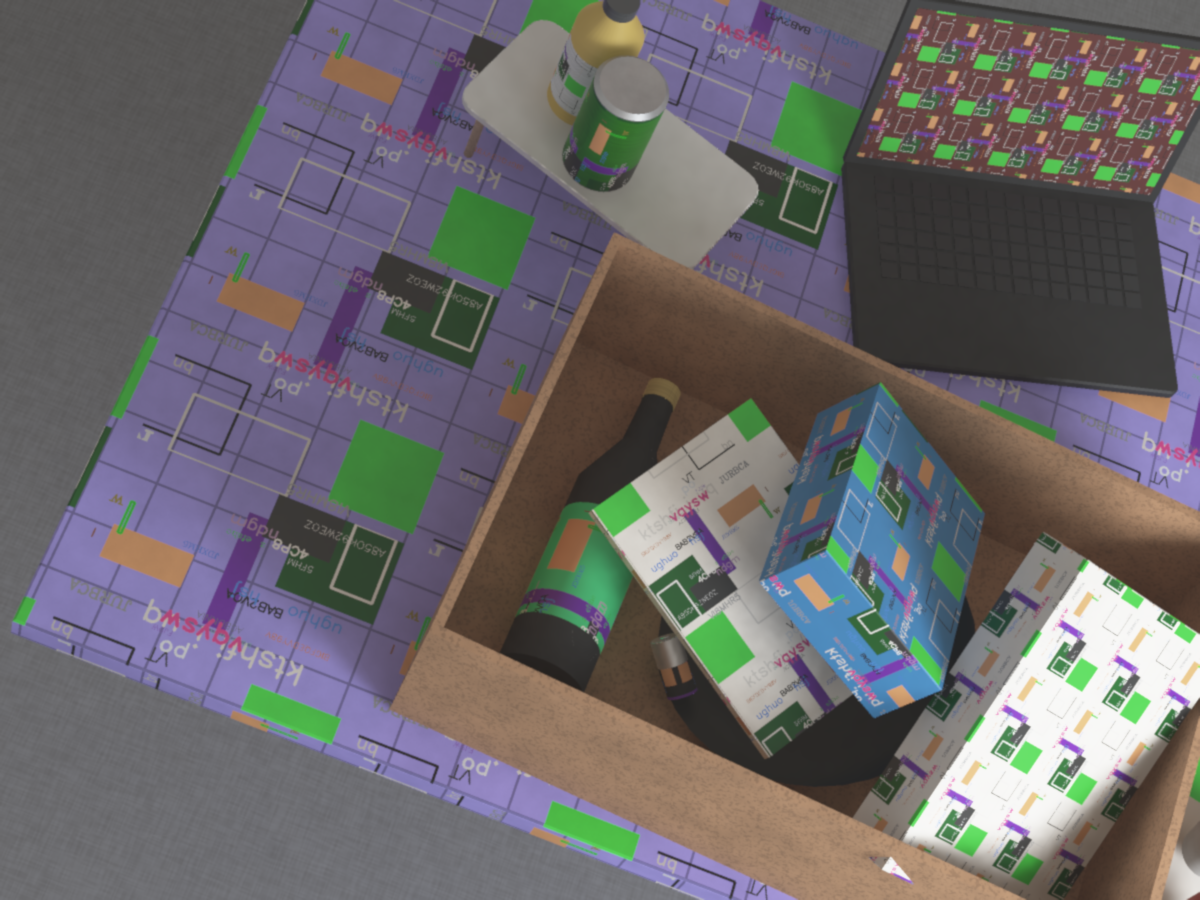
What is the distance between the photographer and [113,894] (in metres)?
2.76

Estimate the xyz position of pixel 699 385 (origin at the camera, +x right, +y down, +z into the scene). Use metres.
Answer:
(0.088, -0.057, 2.170)

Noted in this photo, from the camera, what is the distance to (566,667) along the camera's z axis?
1.96 meters

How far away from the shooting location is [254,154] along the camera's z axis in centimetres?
219.0

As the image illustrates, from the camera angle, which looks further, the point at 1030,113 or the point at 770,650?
the point at 1030,113

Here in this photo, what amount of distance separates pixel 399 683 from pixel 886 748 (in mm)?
401

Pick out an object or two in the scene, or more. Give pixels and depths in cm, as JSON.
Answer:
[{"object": "can", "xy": [615, 123], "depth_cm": 207.2}, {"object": "book", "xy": [714, 567], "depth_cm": 197.9}]

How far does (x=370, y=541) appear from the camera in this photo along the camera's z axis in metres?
2.05

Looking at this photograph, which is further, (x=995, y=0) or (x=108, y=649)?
(x=995, y=0)

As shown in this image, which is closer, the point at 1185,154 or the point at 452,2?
the point at 452,2

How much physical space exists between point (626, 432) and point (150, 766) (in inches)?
38.61

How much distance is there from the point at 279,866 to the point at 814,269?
1010 millimetres

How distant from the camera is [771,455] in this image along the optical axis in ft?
6.59

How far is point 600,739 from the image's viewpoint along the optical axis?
1.89 meters

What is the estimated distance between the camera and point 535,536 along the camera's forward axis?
2090 mm

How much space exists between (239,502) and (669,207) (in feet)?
1.53

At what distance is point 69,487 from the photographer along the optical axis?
116.49 inches

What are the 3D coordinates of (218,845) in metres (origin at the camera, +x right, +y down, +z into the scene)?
(-0.436, 0.452, 2.813)
